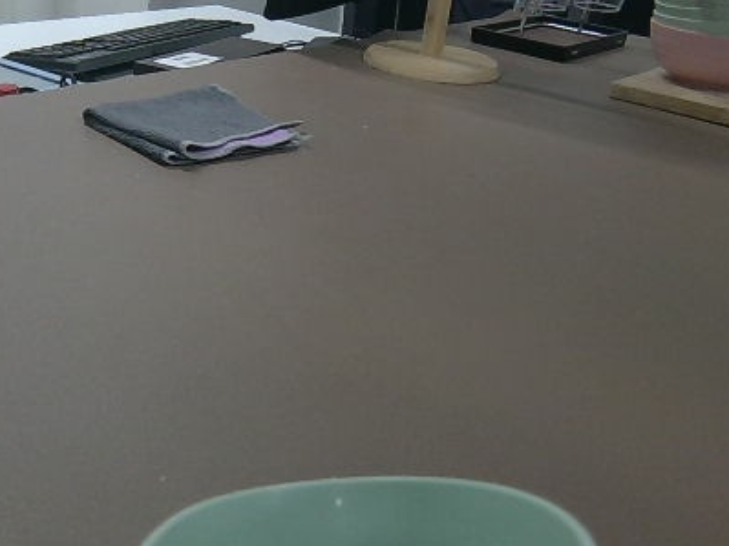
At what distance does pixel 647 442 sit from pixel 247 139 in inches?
14.40

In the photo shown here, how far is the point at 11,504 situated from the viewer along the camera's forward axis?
271 mm

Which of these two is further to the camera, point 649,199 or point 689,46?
point 689,46

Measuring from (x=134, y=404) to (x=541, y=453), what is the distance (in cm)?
15.7

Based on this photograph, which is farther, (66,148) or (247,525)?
(66,148)

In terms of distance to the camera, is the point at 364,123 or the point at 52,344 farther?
the point at 364,123

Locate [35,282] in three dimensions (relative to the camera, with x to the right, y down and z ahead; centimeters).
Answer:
(-16.0, 0.5, 40.3)

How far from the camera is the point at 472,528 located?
16.7 cm

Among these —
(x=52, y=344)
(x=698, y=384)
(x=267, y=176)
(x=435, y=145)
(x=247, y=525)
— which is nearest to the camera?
(x=247, y=525)

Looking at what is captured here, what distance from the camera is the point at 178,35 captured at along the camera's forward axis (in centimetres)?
128.1

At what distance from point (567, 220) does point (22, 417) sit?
0.369 m

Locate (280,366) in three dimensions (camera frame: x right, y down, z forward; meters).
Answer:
(-0.036, 0.040, 0.364)

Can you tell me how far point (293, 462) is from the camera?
30.9 cm

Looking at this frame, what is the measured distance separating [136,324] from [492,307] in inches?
6.97

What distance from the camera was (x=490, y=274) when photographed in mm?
472

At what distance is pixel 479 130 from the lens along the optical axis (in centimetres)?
72.3

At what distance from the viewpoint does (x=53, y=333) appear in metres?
0.365

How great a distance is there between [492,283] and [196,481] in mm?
220

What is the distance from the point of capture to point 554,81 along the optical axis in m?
0.928

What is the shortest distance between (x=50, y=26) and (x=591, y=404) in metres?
1.257

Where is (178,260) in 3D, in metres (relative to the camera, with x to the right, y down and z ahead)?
(-0.098, -0.007, 0.444)

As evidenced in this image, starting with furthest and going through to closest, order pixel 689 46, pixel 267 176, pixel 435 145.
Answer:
pixel 689 46
pixel 435 145
pixel 267 176

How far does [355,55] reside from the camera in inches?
37.14
